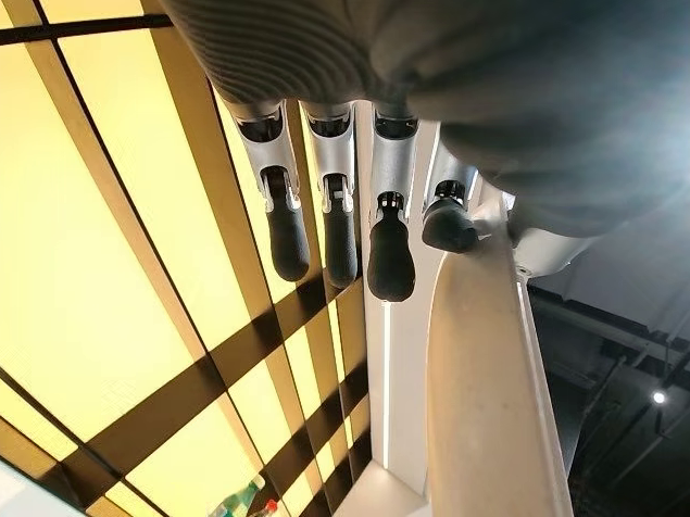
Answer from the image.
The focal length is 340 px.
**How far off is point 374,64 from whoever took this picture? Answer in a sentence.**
Along the camera's viewing axis, point 374,64 is 0.073 meters out.

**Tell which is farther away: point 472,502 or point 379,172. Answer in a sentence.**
Out of point 472,502 and point 379,172, the one further from the camera is point 379,172.

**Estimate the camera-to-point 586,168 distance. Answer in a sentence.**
From where the picture was taken, point 586,168 is about 0.070 meters away.

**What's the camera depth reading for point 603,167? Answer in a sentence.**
Point 603,167 lies at roughly 0.070 meters from the camera.

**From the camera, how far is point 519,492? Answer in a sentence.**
Looking through the camera, point 519,492 is about 0.071 meters away.

